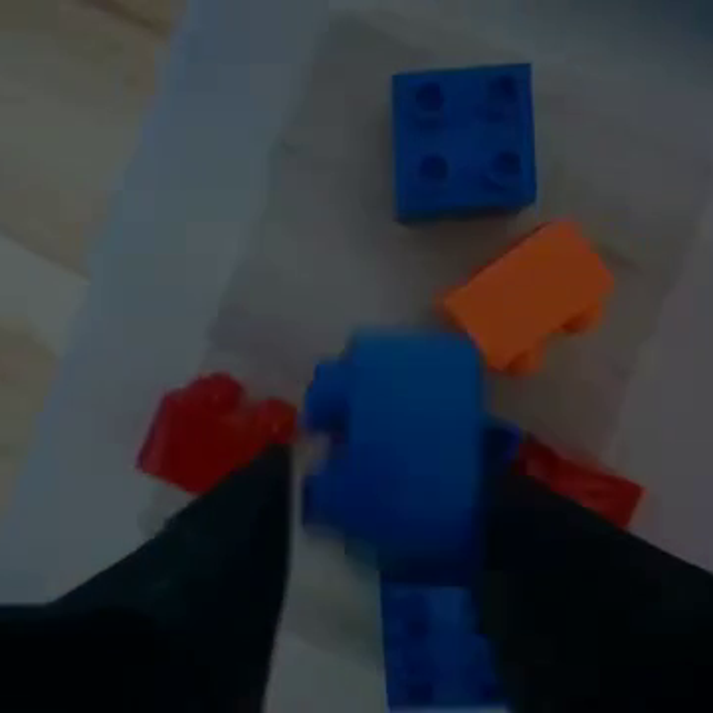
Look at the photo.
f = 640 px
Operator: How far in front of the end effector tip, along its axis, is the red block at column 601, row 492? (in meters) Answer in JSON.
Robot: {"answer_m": 0.022}
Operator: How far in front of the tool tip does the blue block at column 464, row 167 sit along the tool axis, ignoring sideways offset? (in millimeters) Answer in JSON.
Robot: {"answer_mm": 53}
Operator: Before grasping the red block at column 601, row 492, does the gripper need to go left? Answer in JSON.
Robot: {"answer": false}
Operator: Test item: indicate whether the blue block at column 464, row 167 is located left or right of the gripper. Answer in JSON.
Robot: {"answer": "right"}
